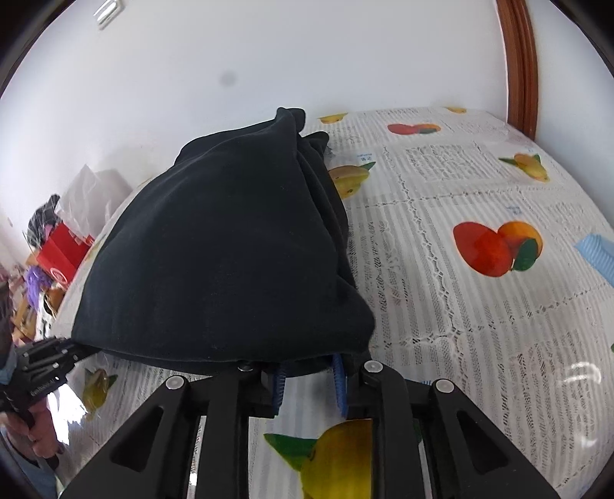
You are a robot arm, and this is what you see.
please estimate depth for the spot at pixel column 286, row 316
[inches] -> 3.6 in
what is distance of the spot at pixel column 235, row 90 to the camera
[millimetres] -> 358 mm
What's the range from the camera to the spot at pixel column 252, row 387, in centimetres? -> 7.4 cm
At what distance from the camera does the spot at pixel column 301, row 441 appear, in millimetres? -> 98 mm
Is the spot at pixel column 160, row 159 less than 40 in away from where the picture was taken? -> Yep
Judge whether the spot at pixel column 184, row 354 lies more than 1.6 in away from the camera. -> Yep
